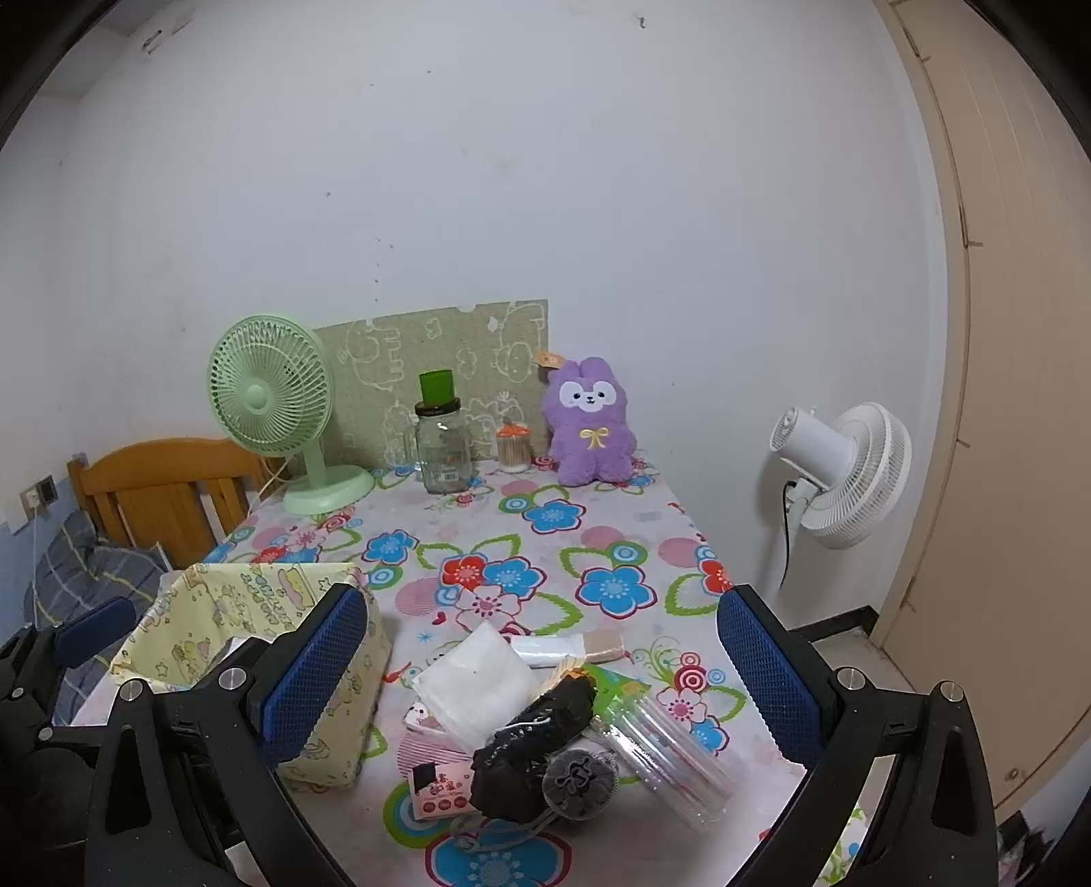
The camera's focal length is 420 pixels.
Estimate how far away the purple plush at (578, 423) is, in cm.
65.8
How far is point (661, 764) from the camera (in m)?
0.20
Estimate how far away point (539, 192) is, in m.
0.60
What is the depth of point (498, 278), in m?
0.66
